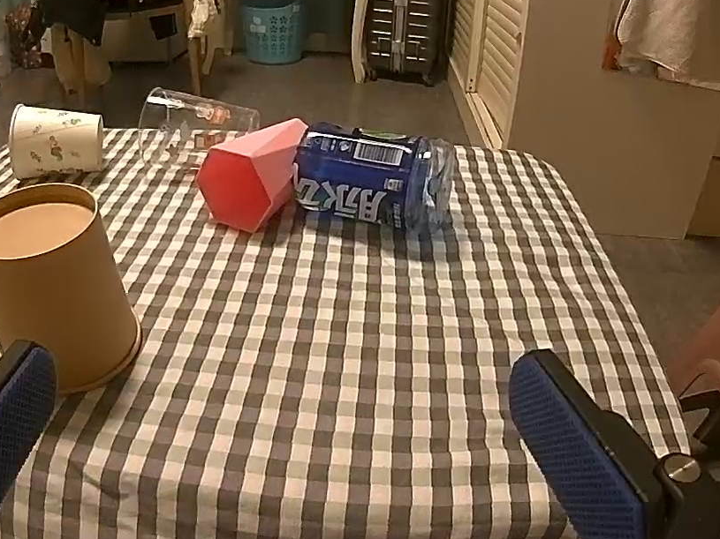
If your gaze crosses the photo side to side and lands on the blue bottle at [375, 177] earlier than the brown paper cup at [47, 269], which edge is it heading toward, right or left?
Left.
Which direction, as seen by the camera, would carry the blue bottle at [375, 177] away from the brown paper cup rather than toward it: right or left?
Right.
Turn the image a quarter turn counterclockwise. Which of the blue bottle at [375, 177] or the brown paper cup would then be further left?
The blue bottle.
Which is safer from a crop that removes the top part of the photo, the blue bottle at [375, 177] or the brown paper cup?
The brown paper cup.
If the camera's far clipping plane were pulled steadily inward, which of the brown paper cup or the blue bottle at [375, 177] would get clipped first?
The blue bottle.
